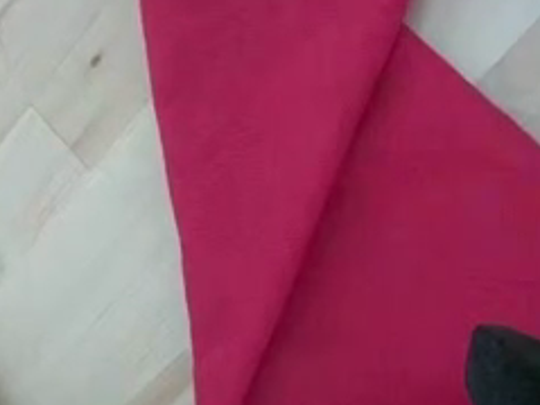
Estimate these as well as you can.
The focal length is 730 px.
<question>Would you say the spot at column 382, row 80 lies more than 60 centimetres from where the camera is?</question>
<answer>Nope.</answer>
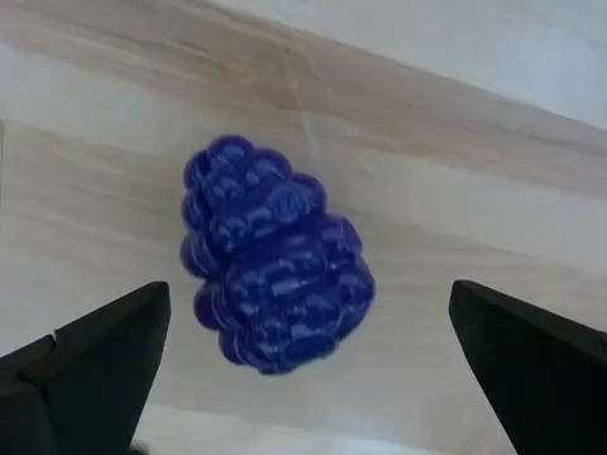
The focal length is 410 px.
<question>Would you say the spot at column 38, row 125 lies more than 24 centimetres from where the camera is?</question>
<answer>Nope.</answer>
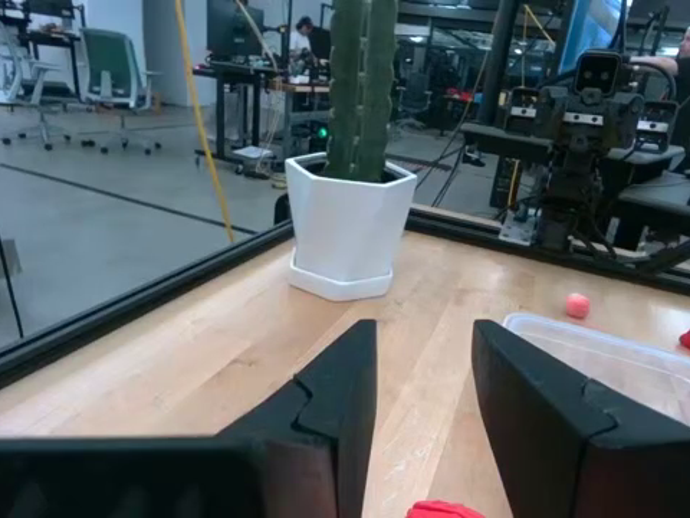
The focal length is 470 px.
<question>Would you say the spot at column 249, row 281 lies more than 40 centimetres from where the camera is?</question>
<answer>Yep.</answer>
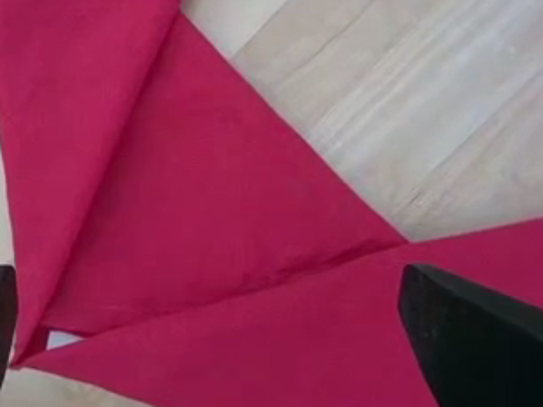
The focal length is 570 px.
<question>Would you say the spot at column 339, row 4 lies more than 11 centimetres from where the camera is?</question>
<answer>Yep.</answer>
